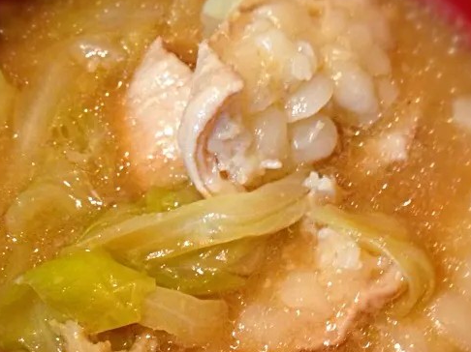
Query: i need the depth for the green vegetable at pixel 201,223
Report lengths in centimeters.
Result: 20.0 cm
Query: What's the camera's distance to the meat piece at pixel 315,298 in centimeters?
Result: 20.1 cm
Query: Out of the point at 455,3 and the point at 59,339, which one is the farther away?
Result: The point at 455,3
Query: Estimate how far from the lens the point at 430,32 is. Report lengths in centimeters.
Result: 24.4 cm
Query: Find the distance between the point at 318,95 and the camera. Report lengths in centimeters.
Result: 21.1 cm
Query: Please estimate how far the green vegetable at pixel 201,223 lies from the meat piece at pixel 315,298. Report lengths in centimeters.
Result: 2.1 cm
